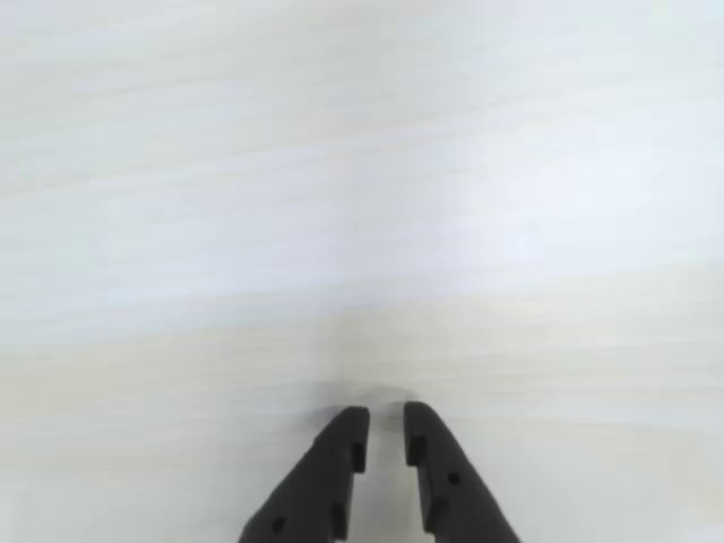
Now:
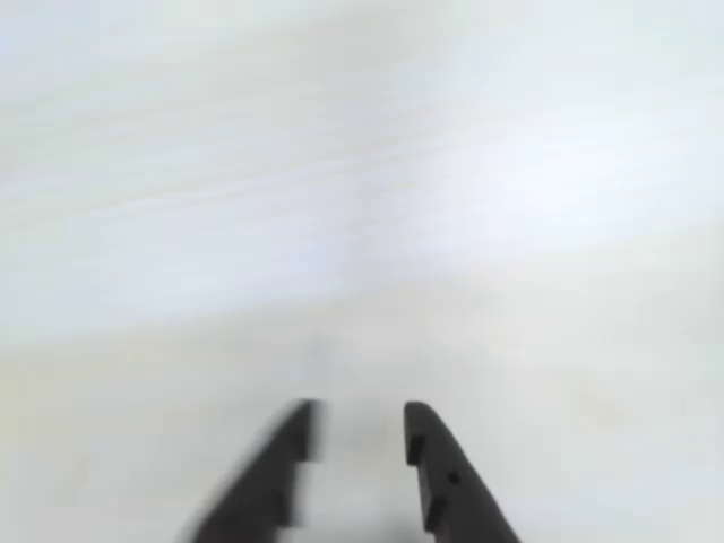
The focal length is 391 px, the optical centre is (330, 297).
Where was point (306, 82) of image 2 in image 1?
[316, 23]
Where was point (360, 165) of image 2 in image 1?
[379, 123]
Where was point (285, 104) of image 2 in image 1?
[291, 50]
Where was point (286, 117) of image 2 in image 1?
[292, 65]
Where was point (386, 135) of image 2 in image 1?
[412, 86]
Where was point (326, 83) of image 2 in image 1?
[341, 24]
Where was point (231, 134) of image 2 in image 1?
[226, 84]
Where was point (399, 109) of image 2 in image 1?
[429, 55]
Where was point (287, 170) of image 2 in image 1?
[291, 128]
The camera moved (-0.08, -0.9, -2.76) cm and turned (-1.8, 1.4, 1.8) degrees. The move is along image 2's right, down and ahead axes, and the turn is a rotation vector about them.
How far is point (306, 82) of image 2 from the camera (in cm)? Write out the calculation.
Match in image 1: (316, 23)
Lens distortion: small
Without the rotation = (316, 23) rotated by (1.8, -1.4, -1.8) degrees = (297, 5)
Parallax in y = 5 - 82 = -77 px
Pixels from centre = 5 - 297 = -292 px
Depth = (focal length * move down - pixels from centre * move ahead) / parallax = (391 * (-0.9) - (-292) * (-2.76)) / (-77) = (-351.9 - 805.92) / (-77) = -1157.82 / (-77) = 15.0 cm
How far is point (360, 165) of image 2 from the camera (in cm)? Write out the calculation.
Match in image 1: (379, 123)
Lens distortion: small
Without the rotation = (379, 123) rotated by (1.8, -1.4, -1.8) degrees = (364, 107)
Parallax in y = 107 - 165 = -58 px
Pixels from centre = 107 - 297 = -190 px
Depth = (focal length * move down - pixels from centre * move ahead) / parallax = (391 * (-0.9) - (-190) * (-2.76)) / (-58) = (-351.9 - 524.4) / (-58) = -876.3 / (-58) = 15.1 cm
